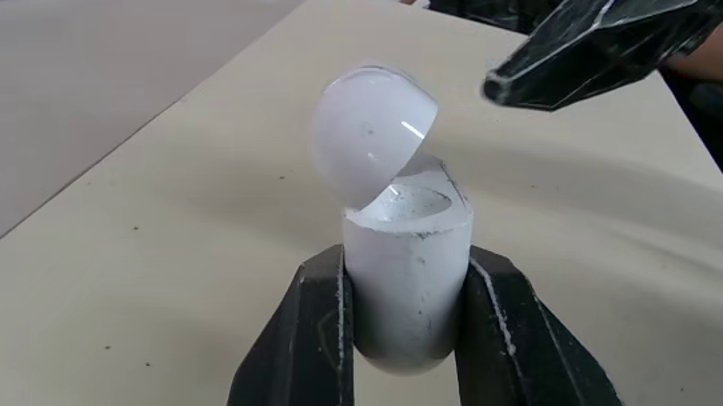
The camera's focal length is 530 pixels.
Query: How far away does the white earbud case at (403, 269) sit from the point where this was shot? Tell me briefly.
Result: About 0.075 meters.
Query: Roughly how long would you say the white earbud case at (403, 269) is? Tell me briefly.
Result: close to 0.047 meters
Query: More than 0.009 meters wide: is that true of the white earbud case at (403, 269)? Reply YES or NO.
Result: YES
